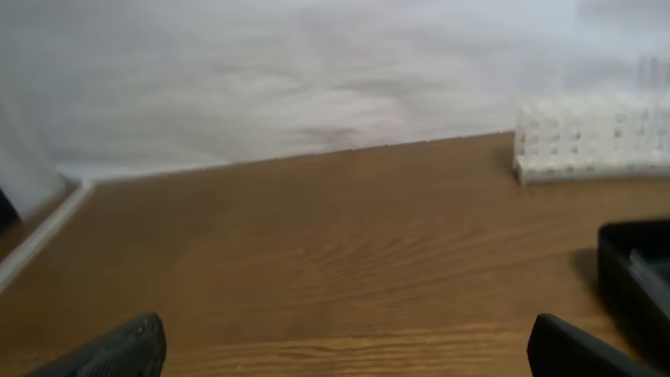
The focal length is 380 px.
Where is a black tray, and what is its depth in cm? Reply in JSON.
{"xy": [659, 254], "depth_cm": 32.0}
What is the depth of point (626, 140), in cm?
42.2
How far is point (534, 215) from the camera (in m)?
0.413
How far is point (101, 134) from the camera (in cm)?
64.4
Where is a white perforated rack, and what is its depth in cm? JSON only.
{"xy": [589, 135], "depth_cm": 42.6}
